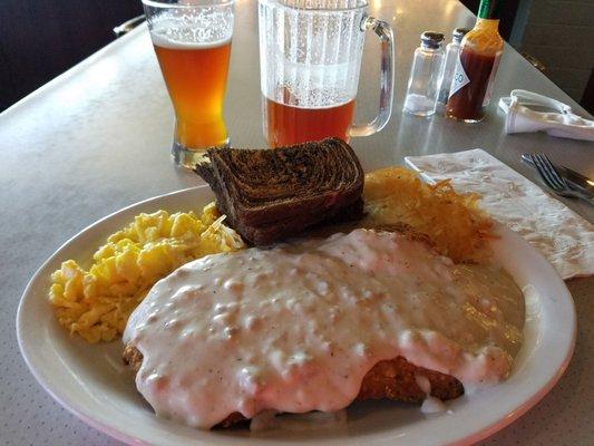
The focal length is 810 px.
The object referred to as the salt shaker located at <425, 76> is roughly 0.086 metres long.
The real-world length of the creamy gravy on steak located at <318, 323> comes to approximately 0.229 metres.
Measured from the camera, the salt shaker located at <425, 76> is 0.818 metres away.
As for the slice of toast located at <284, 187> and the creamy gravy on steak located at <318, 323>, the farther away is the slice of toast.
